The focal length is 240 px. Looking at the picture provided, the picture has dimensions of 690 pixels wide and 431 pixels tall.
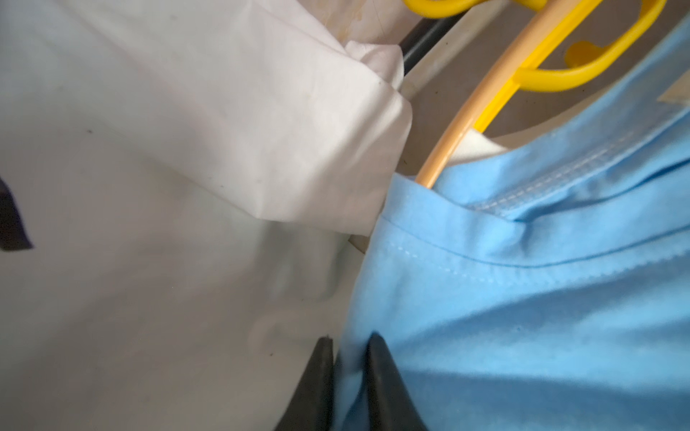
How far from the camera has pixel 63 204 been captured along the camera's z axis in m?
0.088

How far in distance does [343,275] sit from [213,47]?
0.167 m

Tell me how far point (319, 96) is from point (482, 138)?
0.089 meters

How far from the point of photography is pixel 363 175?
0.479 feet

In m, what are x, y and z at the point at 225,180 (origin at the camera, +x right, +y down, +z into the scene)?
(-0.072, -0.018, 0.141)

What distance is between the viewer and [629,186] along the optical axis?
74 mm

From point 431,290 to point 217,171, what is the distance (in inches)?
4.91

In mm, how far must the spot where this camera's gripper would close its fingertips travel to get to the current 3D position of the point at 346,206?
77

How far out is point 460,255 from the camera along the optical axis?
8.7 cm

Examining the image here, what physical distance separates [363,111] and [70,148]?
0.128 m

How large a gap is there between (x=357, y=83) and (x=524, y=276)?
11.8 cm

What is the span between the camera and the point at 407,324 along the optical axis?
0.308 feet

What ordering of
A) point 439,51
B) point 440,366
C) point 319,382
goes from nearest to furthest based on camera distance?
point 319,382, point 440,366, point 439,51

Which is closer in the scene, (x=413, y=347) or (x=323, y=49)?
(x=413, y=347)

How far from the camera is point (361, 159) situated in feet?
0.477

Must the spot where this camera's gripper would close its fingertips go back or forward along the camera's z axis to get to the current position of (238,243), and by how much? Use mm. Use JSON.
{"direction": "forward", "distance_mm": 54}

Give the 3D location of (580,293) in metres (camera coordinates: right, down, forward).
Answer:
(0.078, 0.026, 0.081)

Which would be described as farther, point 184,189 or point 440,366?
point 184,189

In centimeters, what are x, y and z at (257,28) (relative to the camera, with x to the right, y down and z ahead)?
(-4.9, -9.2, 12.9)

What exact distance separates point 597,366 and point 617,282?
27mm

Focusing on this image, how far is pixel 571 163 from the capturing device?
3.15 inches

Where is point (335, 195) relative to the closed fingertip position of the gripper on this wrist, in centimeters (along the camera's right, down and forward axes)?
(-0.8, -6.1, 5.5)

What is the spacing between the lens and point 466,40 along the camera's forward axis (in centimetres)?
19.4

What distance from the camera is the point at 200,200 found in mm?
134

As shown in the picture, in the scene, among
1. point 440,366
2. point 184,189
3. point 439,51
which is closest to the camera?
point 440,366

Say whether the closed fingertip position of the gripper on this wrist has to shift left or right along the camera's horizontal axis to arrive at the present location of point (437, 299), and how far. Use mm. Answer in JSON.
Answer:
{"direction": "right", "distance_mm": 33}
